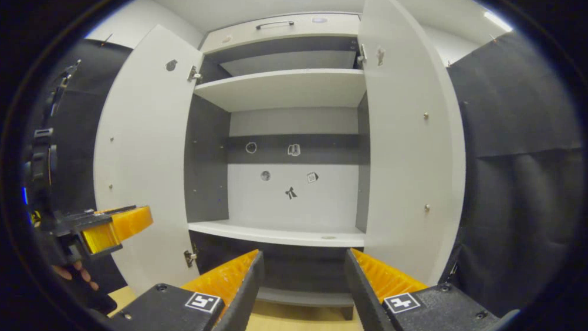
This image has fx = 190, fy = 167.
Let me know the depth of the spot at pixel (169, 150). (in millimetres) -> 256 mm
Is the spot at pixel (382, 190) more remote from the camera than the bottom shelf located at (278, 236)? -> no
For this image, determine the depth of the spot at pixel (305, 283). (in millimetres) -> 279 mm
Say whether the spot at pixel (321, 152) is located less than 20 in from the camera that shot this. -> yes
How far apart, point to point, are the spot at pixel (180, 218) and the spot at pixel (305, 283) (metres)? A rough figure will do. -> 0.26 m
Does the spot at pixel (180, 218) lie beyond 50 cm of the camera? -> no
